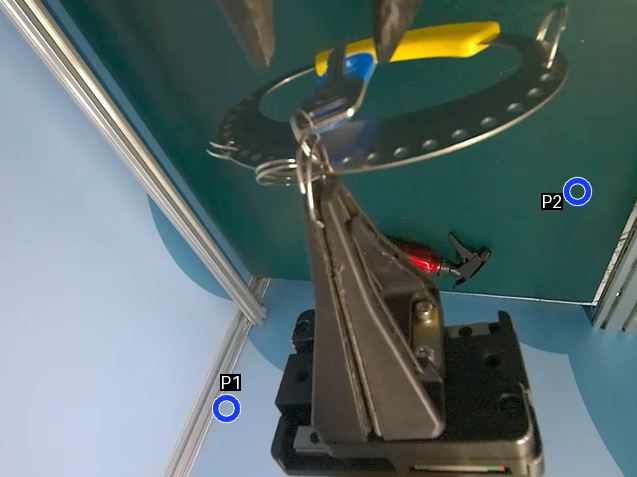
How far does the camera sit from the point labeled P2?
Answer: Roughly 49.1 cm
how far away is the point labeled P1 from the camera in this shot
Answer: Roughly 80.0 cm
